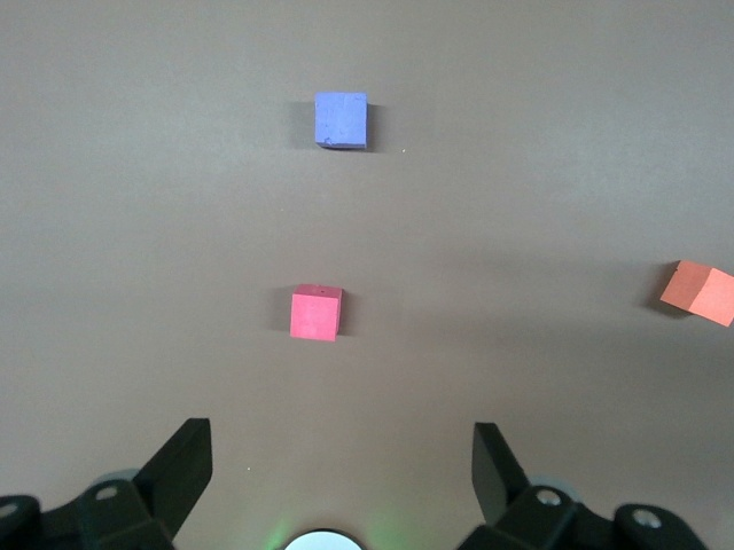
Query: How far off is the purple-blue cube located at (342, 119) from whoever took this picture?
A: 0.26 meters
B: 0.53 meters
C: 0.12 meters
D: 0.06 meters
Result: B
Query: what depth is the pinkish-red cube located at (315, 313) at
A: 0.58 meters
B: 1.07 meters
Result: A
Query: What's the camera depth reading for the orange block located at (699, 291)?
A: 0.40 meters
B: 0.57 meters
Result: B
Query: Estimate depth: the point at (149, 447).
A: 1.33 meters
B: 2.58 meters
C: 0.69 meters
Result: C
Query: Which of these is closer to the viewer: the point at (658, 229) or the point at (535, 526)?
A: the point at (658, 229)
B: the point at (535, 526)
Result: B
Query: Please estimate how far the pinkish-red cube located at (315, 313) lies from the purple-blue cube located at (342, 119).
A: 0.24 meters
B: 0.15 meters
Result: A
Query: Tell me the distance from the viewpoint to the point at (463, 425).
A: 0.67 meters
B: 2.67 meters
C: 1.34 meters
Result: A
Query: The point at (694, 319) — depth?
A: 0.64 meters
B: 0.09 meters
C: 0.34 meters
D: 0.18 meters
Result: A
